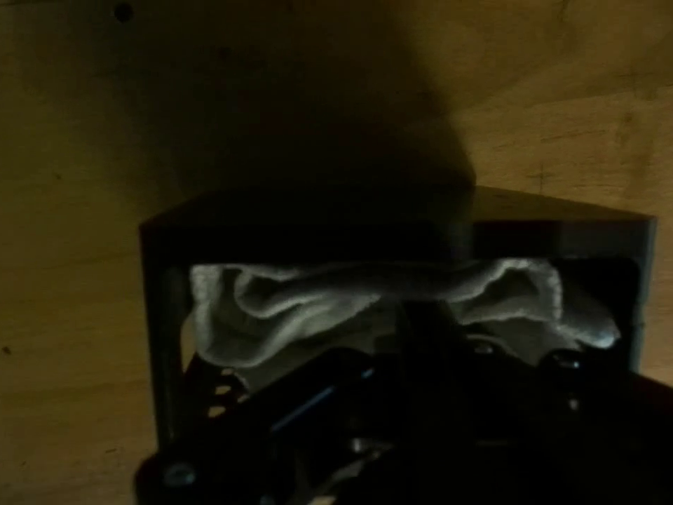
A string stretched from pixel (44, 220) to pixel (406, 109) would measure 18.5 cm.
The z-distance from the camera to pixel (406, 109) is 25.1 cm.
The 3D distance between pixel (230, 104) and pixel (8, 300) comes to 14.9 cm.
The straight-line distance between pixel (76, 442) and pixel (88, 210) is 12.8 cm.
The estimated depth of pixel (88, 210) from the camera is 25.0 cm.
